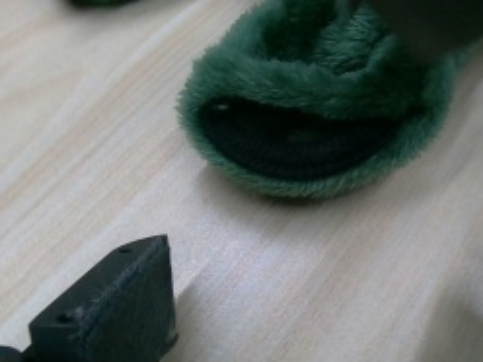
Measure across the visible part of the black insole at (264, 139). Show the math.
Actual span ≈ 4.3 cm
Edge pixels: (203, 130), (372, 155)
Span in pixels = sqrt((372 - 203)^2 + (155 - 130)^2) = 171 px
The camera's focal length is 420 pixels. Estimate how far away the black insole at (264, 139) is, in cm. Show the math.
Depth = focal length * actual span / span in pixels = 420 * 4.3 / 171 = 10.6 cm
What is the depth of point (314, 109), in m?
0.102
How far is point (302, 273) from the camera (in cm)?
11.0
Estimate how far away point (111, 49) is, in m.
0.145
